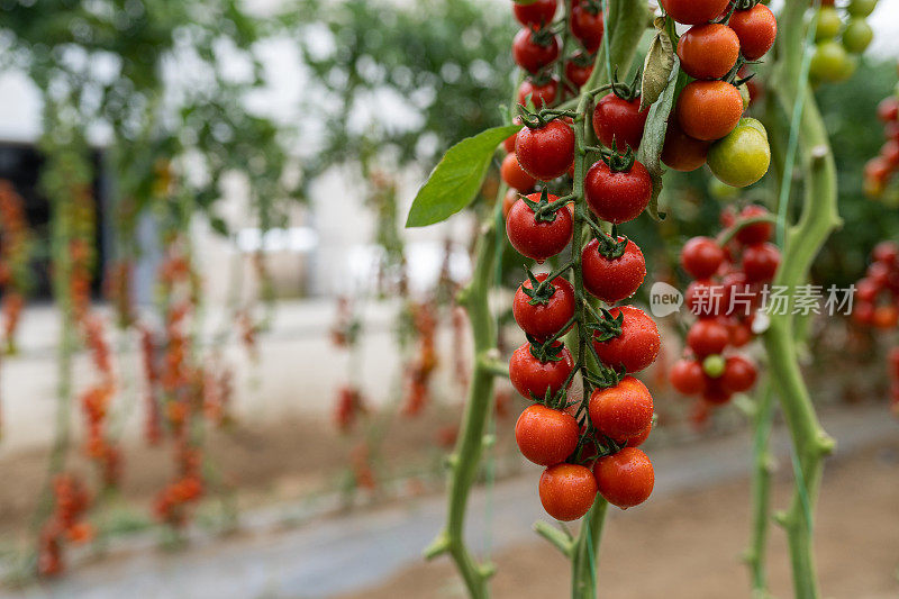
**Compare the depth of the hanging tomato cluster at pixel (724,309) and the ripe red tomato at pixel (630,341). Which is farther? Tell me briefly.**
The more distant is the hanging tomato cluster.

**Could you estimate how far the green leaf at pixel (659,137) is from the camera, in meters? Tell me briefly.**
About 0.370 m.

**Distance from the green unripe tomato at pixel (741,156) to the green leaf at pixel (659,137), in meters? Tell me briefly.**
It comes to 0.041 m.

**Can you tell how far the green unripe tomato at pixel (741,156) is from the camera, in meters? Tell me briefly.**
Somewhere near 0.382 m.

